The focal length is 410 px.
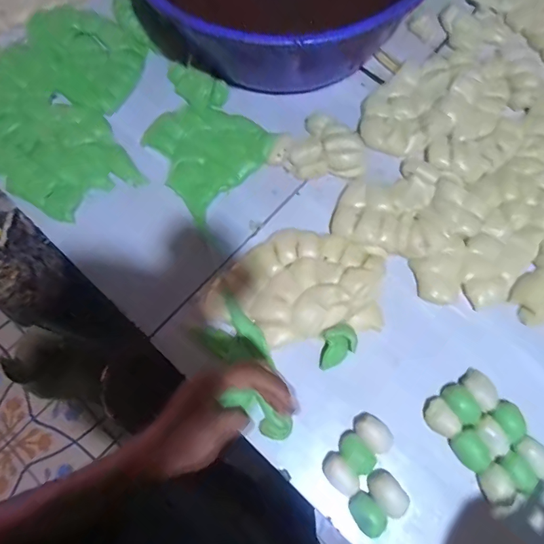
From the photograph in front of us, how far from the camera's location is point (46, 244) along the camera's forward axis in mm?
654

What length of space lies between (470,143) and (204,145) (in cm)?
36.8

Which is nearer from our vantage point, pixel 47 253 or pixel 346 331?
pixel 346 331

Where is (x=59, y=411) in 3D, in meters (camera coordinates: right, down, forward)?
(-0.692, 0.454, 1.325)

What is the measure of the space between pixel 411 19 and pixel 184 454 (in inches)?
26.43

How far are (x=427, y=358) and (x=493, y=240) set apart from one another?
0.570ft

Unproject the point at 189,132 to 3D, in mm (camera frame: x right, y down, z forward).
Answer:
(-117, -198, 576)

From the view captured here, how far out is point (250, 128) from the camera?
581mm

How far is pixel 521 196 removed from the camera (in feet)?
1.731

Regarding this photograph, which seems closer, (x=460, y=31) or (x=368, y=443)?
(x=368, y=443)

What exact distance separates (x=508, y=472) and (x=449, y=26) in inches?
24.30

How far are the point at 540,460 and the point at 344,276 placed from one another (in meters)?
0.286

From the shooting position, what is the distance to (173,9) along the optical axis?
511 mm

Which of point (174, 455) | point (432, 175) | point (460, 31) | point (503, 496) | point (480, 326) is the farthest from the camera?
point (460, 31)

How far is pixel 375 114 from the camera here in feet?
1.890

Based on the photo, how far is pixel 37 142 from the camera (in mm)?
574

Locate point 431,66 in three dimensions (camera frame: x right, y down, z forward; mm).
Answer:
(232, -299, 591)

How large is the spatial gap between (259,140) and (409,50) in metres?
0.272

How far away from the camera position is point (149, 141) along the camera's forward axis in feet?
1.894

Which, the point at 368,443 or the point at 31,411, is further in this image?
the point at 31,411

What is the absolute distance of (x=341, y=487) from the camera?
44.8cm

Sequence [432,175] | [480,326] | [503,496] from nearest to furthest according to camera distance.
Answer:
[503,496], [480,326], [432,175]

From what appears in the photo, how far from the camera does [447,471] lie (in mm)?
448
